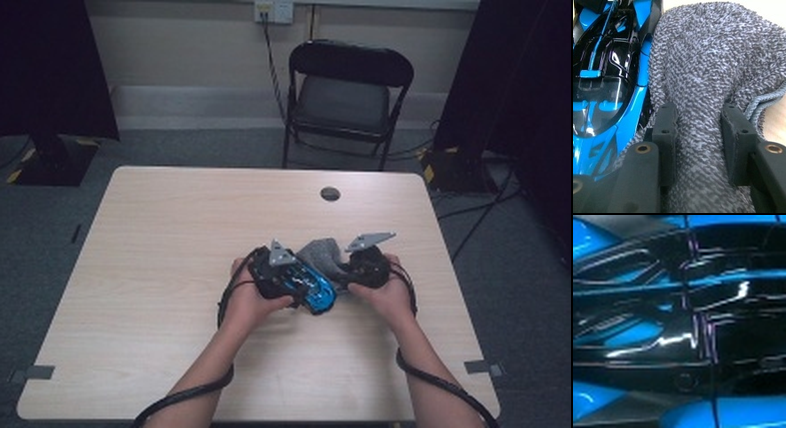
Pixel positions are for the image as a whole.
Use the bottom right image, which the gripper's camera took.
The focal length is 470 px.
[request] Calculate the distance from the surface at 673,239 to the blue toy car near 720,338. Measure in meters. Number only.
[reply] 0.027
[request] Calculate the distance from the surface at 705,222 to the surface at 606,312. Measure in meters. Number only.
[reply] 0.042
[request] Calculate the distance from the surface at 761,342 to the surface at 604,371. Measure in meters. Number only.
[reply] 0.030
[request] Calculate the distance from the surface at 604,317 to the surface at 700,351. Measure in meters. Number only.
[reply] 0.020
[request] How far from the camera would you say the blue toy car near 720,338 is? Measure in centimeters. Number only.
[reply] 9.0
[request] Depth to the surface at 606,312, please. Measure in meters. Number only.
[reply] 0.092
